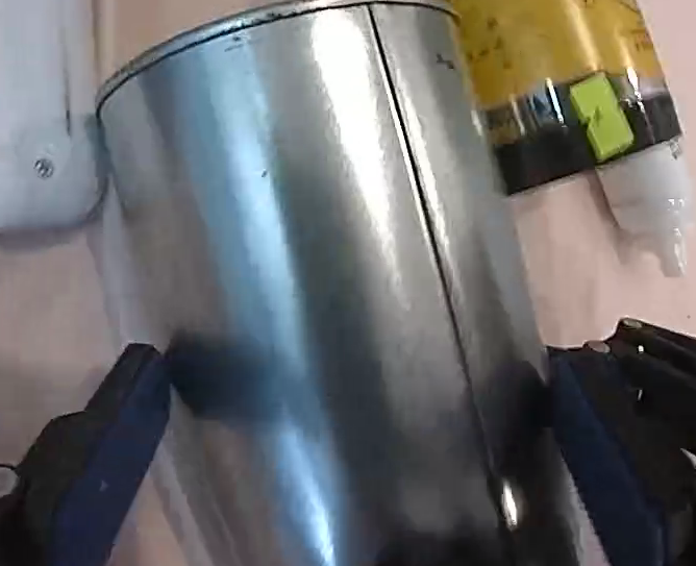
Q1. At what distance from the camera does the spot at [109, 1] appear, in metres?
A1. 0.142 metres.

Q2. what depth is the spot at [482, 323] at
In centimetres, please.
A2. 11.2 centimetres.

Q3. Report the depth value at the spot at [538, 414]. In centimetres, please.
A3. 11.8 centimetres.

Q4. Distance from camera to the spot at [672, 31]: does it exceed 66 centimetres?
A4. No.

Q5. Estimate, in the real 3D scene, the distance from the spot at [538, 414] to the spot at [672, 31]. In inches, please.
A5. 13.9 inches.

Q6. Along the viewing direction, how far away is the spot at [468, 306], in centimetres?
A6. 11.0 centimetres.

